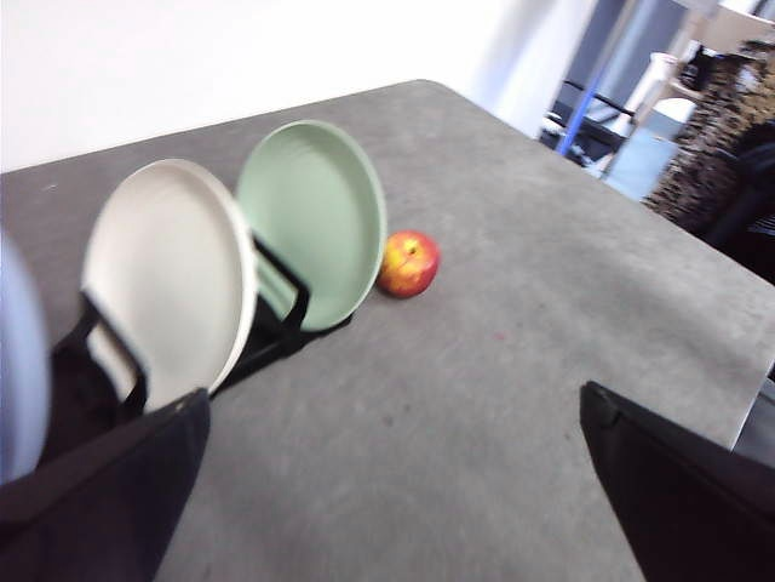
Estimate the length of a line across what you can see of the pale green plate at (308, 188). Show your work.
Physical span ≈ 19.1 cm
Edges: (277, 129), (363, 297)
Span in pixels = √((363 - 277)² + (297 - 129)²) = 189 px
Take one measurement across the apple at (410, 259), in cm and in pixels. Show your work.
Physical span ≈ 7.7 cm
Edges: (402, 296), (417, 231)
Span in pixels = √((417 - 402)² + (296 - 231)²) = 67 px
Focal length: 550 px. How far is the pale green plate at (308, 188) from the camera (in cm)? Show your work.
Distance = focal length · physical span / span in pixels = 550 · 19.1 / 189 = 55.6 cm
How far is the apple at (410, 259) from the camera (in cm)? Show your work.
Distance = focal length · physical span / span in pixels = 550 · 7.7 / 67 = 63.2 cm
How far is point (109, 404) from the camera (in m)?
0.457
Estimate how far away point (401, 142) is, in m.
0.916
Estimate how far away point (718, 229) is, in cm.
146.5
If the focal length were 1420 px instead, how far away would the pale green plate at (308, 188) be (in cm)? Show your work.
Distance = focal length · physical span / span in pixels = 1420 · 19.1 / 189 = 143.5 cm
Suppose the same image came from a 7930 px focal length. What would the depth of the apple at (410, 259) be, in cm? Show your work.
Distance = focal length · physical span / span in pixels = 7930 · 7.7 / 67 = 911.4 cm
